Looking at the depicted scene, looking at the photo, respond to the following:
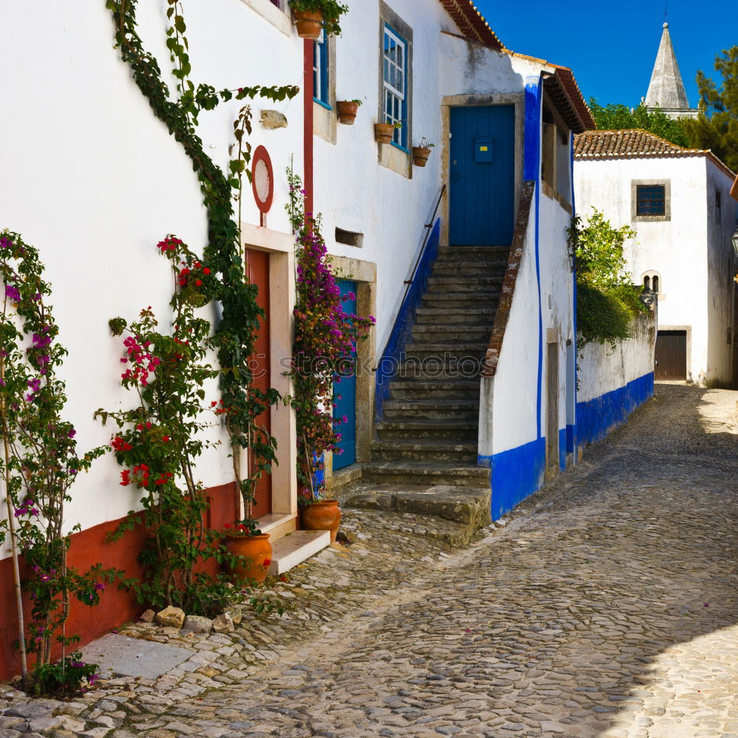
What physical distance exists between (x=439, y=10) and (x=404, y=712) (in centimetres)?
1054

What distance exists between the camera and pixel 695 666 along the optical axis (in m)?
5.08

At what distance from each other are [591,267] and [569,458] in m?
8.56

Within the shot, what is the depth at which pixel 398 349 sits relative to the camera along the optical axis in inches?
452

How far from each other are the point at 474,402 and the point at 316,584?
4409 mm

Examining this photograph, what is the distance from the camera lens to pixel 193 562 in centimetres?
586

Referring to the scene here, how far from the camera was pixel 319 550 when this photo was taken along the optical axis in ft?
25.1

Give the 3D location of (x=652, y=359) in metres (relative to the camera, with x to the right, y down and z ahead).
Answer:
(8.18, -0.27, 28.34)

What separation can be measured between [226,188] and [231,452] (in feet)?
5.98

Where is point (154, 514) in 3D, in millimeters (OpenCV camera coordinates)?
(-1238, 836, 5653)

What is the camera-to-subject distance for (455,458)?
412 inches

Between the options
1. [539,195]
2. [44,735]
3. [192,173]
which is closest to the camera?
[44,735]

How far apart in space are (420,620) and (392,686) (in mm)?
1341

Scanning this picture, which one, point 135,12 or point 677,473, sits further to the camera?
point 677,473

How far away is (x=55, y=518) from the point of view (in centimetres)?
472

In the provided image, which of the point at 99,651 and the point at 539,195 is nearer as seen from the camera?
the point at 99,651

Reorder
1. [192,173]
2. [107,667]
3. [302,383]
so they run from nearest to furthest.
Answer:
[107,667] < [192,173] < [302,383]

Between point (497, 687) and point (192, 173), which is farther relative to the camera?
point (192, 173)

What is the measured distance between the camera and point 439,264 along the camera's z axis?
12710 mm

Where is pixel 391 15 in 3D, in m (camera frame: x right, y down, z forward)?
(0.25, -3.99, 11.08)

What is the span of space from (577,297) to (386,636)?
1320 centimetres

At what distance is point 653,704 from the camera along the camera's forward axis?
4521 mm

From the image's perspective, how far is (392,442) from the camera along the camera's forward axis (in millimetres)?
10790
